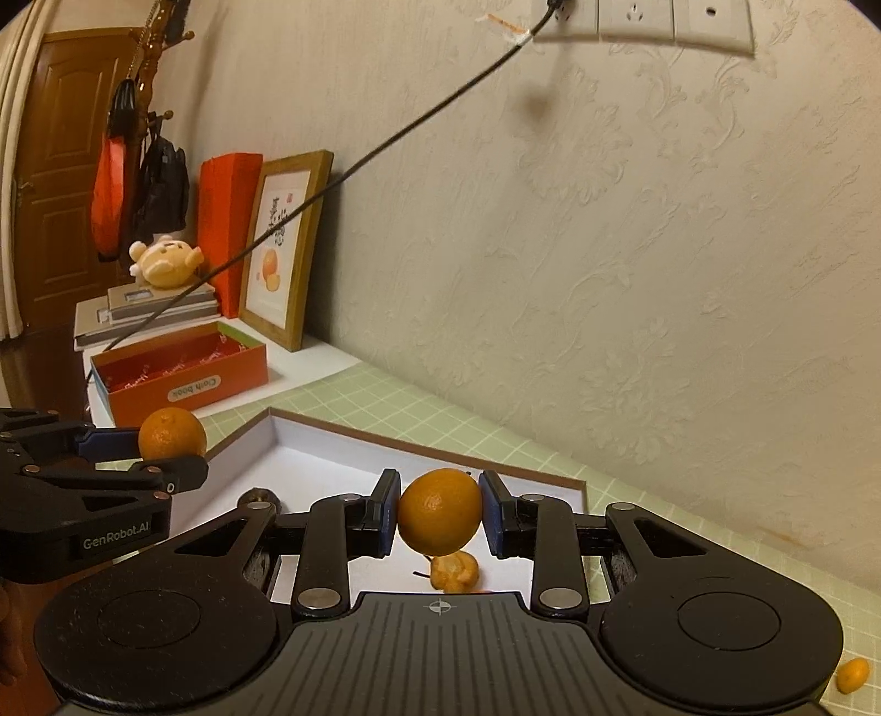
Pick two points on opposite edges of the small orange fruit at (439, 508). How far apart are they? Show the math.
Actual size ~ 2.9 cm
Endpoints: (439, 469), (439, 556)
Size in pixels = 556 - 469 = 87 px
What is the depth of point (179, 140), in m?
1.192
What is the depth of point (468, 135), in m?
0.461
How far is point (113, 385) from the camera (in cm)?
48.8
